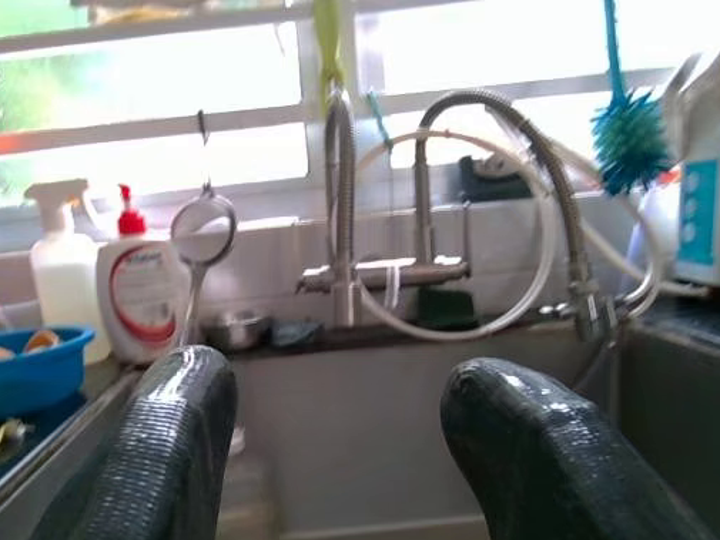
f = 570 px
Sanity check: how long is the smaller steel bowl really?
~7.1 centimeters
